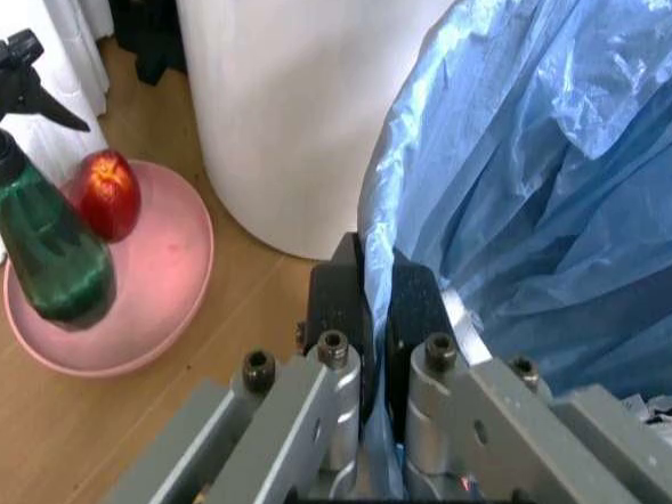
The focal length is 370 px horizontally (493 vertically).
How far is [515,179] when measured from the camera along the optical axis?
8.30 inches

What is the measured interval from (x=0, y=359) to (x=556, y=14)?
1.744 ft

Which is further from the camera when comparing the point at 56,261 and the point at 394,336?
the point at 56,261

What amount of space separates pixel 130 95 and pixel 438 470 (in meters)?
0.615

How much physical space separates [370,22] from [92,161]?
31.7cm

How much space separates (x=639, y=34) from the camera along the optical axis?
0.164m

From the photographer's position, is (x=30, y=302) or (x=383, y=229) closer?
(x=383, y=229)

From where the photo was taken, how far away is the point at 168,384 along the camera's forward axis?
1.345ft

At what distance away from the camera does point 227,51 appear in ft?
1.101

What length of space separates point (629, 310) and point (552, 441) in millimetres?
218

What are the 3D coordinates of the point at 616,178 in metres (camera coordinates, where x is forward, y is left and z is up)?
(0.201, -0.154, 0.030)

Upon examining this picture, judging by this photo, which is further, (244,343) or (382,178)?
(244,343)

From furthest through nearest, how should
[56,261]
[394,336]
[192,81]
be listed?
[192,81], [56,261], [394,336]

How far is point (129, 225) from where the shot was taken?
441 mm

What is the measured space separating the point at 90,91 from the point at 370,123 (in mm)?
395

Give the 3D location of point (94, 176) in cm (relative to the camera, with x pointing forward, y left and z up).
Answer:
(39.5, 25.9, 6.1)

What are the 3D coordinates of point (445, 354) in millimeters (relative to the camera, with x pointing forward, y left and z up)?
(86, -26, -18)

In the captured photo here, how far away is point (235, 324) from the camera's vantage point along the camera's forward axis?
451 millimetres

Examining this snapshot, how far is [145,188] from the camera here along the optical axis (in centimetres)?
47.2

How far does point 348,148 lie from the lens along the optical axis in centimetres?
36.7

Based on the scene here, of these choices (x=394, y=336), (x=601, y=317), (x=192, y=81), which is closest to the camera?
(x=394, y=336)

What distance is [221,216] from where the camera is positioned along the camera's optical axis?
505 millimetres

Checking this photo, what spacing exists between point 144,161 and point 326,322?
46.2 cm
